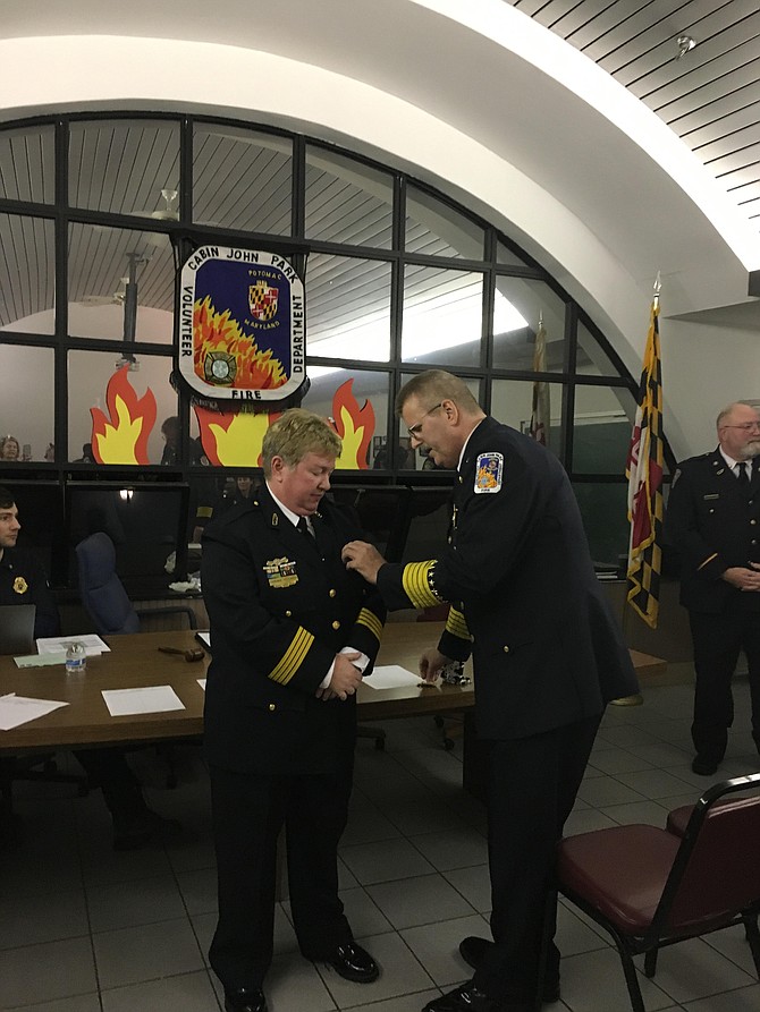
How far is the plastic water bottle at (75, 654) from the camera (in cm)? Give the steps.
Edge pixels: (75, 640), (75, 672)
Real size ~ 12.0 cm
Size in the image = 672 - 640 = 32 px
Focal length ~ 810 px
Distance from the camera = focal length * real size / size in the image = 810 * 12.0 / 32 = 303.8 cm
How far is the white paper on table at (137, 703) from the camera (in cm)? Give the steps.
Edge pixels: (105, 704), (179, 698)
Real size ~ 24.0 cm
Size in the image = sqrt((179 - 105)**2 + (704 - 698)**2) = 74 px
Distance from the camera = focal length * real size / size in the image = 810 * 24.0 / 74 = 262.7 cm
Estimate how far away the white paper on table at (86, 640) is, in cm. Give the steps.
Edge pixels: (36, 645), (107, 645)
Real size ~ 29.6 cm
Size in the image = 107 - 36 = 71 px
Distance from the camera = focal length * real size / size in the image = 810 * 29.6 / 71 = 337.7 cm
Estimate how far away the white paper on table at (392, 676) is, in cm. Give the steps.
Edge pixels: (362, 681), (418, 675)
Real size ~ 20.4 cm
Size in the image = sqrt((418 - 362)**2 + (681 - 675)**2) = 56 px
Distance from the camera = focal length * real size / size in the image = 810 * 20.4 / 56 = 295.1 cm
